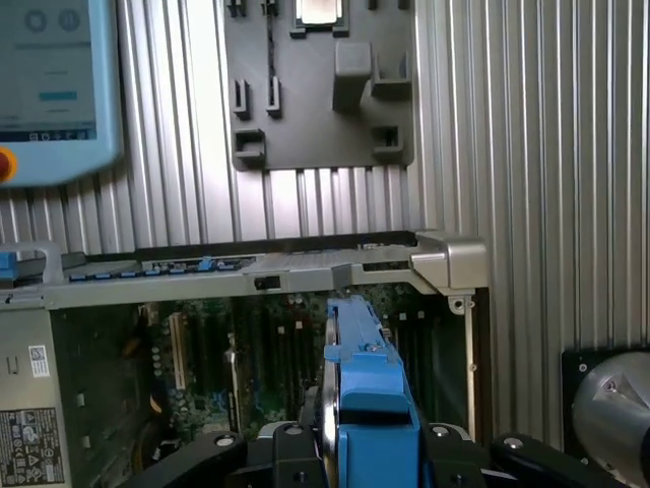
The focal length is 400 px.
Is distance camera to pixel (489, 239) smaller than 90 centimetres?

yes

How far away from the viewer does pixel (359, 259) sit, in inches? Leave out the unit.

13.3

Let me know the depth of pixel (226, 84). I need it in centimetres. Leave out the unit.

45.2

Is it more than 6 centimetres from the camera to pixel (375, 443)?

yes

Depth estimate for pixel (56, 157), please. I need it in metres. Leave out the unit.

0.420

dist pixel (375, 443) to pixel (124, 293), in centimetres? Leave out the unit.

26.4

